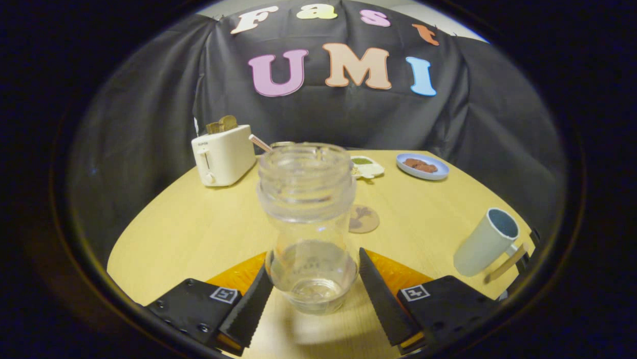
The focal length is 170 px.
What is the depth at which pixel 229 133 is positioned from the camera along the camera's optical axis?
0.36m

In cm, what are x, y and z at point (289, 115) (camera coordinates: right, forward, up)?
(-13.0, 69.7, 32.9)

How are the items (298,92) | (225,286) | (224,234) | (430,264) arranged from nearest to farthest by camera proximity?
(225,286) → (430,264) → (224,234) → (298,92)

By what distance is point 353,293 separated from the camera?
16.0 cm

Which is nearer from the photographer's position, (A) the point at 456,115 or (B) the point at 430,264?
(B) the point at 430,264

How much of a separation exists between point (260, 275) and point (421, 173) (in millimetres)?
501

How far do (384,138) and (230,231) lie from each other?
77.7 centimetres

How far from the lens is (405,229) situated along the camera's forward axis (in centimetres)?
26.5

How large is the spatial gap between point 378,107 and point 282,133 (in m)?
0.47

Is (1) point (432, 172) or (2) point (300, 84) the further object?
(2) point (300, 84)

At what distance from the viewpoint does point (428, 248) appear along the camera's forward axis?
21.8 cm

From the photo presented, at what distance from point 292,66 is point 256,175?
583 mm

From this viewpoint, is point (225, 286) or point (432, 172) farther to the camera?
point (432, 172)

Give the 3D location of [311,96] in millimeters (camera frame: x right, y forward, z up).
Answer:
(-35, 656, 421)

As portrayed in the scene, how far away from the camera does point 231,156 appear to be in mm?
382

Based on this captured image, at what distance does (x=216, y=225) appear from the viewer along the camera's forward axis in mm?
272

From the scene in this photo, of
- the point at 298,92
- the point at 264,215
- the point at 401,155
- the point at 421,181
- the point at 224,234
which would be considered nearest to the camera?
the point at 224,234

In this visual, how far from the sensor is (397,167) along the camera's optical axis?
512 mm

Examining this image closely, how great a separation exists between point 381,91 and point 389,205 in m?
0.64

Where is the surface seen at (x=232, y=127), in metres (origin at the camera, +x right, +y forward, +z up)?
(-0.252, 0.424, 0.176)

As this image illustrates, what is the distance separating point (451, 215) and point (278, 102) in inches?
30.81

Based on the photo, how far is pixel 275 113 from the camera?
68.9cm

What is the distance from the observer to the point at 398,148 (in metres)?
0.79
